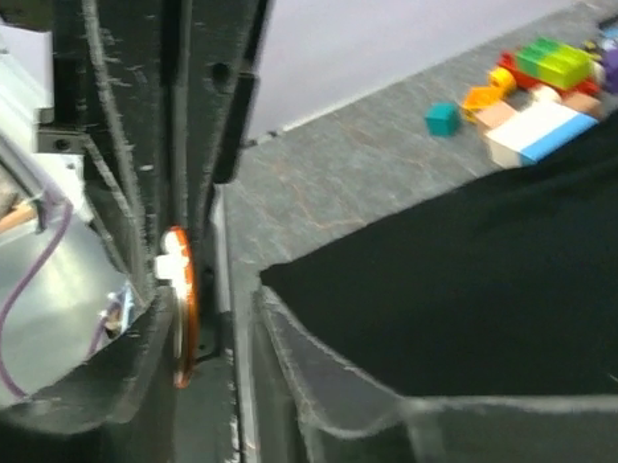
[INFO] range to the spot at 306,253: 571 millimeters
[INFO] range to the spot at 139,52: 156 millimeters
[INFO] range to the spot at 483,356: 428 millimeters
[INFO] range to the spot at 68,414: 65 millimeters
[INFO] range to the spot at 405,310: 478 millimeters
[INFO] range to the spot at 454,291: 474 millimeters
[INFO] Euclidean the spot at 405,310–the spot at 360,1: 446 millimeters
